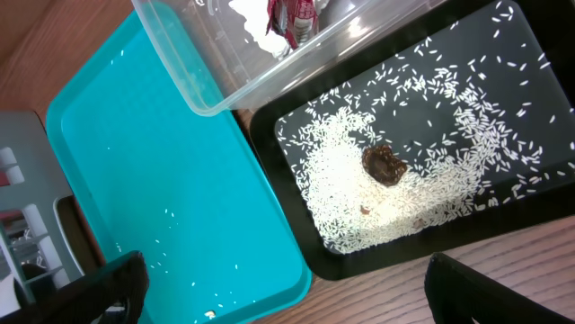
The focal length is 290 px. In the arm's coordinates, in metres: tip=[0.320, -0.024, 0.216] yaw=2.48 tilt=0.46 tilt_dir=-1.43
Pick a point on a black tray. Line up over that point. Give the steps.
Black tray: at (548, 206)
Where the gripper would land: (358, 171)
Error right in the picture ≈ 0.154 m
Error up in the picture ≈ -0.018 m
Picture right, in the arm's axes = (cos(yaw), sin(yaw)) = (cos(2.48), sin(2.48)) = (-0.789, 0.614)
Picture up, in the arm's axes = (-sin(yaw), cos(yaw)) = (-0.614, -0.789)
Move = error right × picture right + error up × picture up = 0.154 × (-0.789, 0.614) + (-0.018) × (-0.614, -0.789) = (-0.110, 0.109) m
Target = tip + move = (0.320, -0.024) + (-0.110, 0.109) = (0.210, 0.085) m
Length of the move = √((-0.110)² + 0.109²) = 0.155 m
Lined up before the move (within 0.02 m)? 0.155 ≥ 0.02, so no
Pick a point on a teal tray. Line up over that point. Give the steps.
Teal tray: at (158, 161)
Where the gripper would land: (358, 171)
Error right in the picture ≈ -0.267 m
Error up in the picture ≈ -0.001 m
Picture right, in the arm's axes = (cos(yaw), sin(yaw)) = (cos(2.48), sin(2.48)) = (-0.789, 0.614)
Picture up, in the arm's axes = (-sin(yaw), cos(yaw)) = (-0.614, -0.789)
Move = error right × picture right + error up × picture up = -0.267 × (-0.789, 0.614) + (-0.001) × (-0.614, -0.789) = (0.211, -0.163) m
Target = tip + move = (0.320, -0.024) + (0.211, -0.163) = (0.531, -0.187) m
Length of the move = √(0.211² + (-0.163)²) = 0.267 m
Lined up before the move (within 0.02 m)? 0.267 ≥ 0.02, so no
